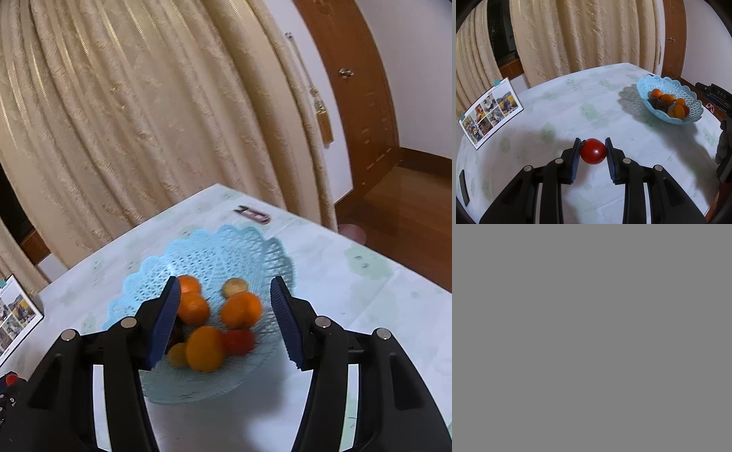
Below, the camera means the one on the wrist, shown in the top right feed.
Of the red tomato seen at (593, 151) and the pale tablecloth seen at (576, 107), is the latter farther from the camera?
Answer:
yes
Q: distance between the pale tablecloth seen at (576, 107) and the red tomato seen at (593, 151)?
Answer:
approx. 21.6 cm
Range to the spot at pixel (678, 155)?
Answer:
approx. 15.5 cm
